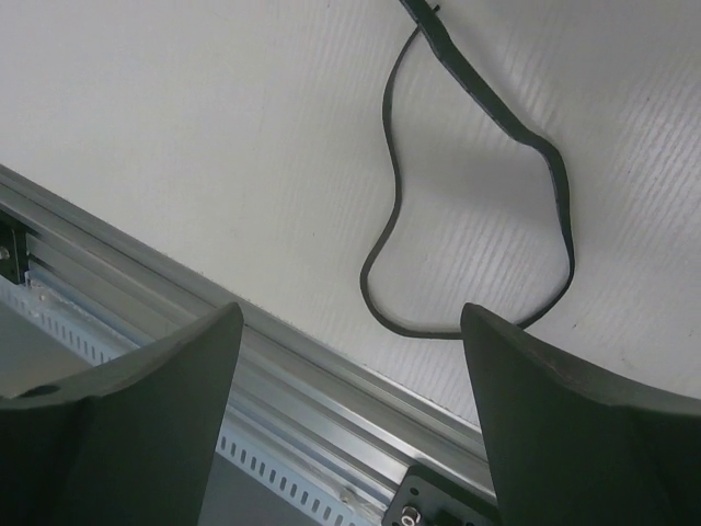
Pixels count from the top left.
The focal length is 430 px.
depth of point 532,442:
0.092 m
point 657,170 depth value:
0.179 m
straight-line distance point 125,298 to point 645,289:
0.376 m
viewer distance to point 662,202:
0.182 m
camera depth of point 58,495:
0.063 m
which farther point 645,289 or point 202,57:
point 202,57
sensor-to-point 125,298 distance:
0.370 m
